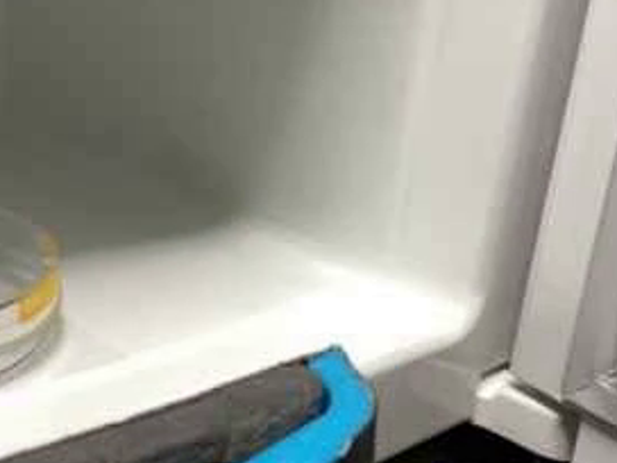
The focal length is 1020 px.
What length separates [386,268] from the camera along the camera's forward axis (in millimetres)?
315

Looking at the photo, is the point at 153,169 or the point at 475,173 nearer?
the point at 475,173

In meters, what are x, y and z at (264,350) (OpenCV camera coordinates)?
(-0.011, 0.031, 0.262)

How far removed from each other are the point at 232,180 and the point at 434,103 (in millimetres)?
91

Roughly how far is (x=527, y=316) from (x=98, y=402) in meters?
0.14

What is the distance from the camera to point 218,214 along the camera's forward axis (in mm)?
364

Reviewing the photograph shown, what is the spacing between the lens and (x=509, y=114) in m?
0.28

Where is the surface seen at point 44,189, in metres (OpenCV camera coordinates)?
(-0.099, -0.016, 0.374)

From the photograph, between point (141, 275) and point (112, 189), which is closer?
point (141, 275)

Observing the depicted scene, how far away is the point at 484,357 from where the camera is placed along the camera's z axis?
308mm

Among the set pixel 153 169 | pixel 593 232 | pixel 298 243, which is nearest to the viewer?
pixel 593 232

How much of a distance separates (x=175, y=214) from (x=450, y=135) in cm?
11.4

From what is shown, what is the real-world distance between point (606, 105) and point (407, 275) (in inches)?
2.97

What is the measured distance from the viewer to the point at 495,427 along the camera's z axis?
312 millimetres

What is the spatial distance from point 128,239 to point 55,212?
0.04 meters

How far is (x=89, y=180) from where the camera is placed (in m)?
0.39

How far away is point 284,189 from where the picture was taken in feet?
1.13

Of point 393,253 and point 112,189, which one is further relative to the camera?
point 112,189

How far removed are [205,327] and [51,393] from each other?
0.06 meters

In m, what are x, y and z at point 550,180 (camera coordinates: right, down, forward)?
(0.066, -0.014, 0.290)

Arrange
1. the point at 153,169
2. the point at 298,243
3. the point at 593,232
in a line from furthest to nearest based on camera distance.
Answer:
the point at 153,169, the point at 298,243, the point at 593,232

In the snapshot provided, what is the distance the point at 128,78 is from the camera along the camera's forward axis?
0.39 meters

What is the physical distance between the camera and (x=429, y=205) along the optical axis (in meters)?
0.30
